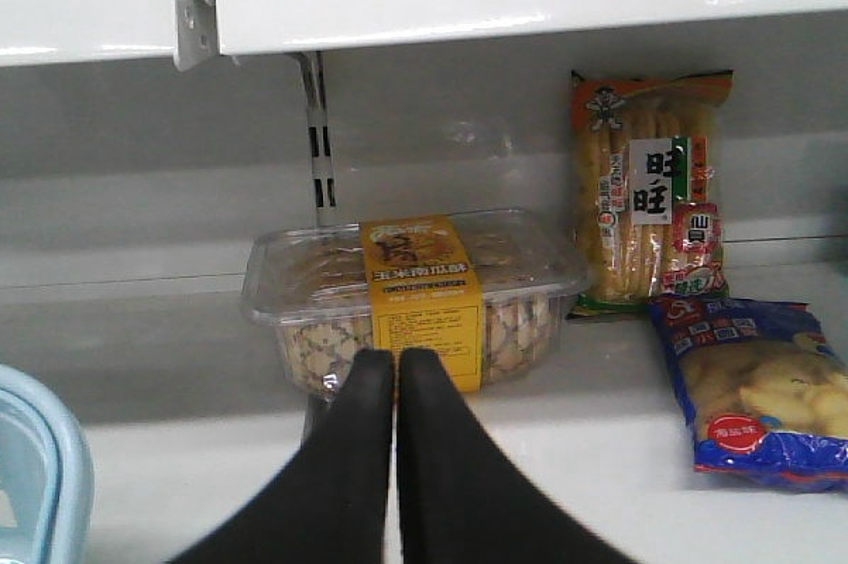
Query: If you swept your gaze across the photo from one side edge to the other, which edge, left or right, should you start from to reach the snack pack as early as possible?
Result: Right
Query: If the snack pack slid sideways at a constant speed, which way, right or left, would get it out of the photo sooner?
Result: Right
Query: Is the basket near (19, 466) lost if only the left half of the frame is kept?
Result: No
